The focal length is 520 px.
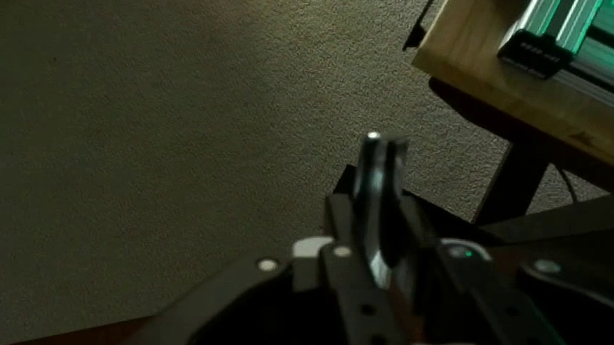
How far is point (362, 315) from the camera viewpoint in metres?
0.10

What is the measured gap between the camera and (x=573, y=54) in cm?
33.7

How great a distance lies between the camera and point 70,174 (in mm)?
1166

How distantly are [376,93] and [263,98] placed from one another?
26.5 centimetres

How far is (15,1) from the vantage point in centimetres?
123.6

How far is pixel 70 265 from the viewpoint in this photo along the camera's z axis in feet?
3.71

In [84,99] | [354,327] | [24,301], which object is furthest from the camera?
[84,99]

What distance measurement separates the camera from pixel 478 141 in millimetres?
1222

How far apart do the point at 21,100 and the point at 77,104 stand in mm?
131

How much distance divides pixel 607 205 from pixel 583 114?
266 millimetres

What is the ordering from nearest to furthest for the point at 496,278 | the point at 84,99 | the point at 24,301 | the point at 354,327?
1. the point at 354,327
2. the point at 496,278
3. the point at 24,301
4. the point at 84,99

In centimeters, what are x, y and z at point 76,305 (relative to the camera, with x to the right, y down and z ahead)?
(-50.8, 29.4, 112.0)

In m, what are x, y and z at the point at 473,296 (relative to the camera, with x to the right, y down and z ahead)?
(0.032, 0.024, 0.104)

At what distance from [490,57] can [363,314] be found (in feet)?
1.05

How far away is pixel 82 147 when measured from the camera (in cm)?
118.0

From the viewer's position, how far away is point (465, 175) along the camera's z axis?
3.962 feet

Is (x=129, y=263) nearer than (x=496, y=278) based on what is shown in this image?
No

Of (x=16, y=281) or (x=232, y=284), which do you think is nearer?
(x=232, y=284)

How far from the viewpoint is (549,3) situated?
34.5 centimetres

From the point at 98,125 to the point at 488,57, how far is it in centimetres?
102.1

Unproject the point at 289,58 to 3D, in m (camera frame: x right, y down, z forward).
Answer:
(-0.043, -0.272, 1.247)

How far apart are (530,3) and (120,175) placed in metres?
1.01

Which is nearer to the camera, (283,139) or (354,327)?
(354,327)
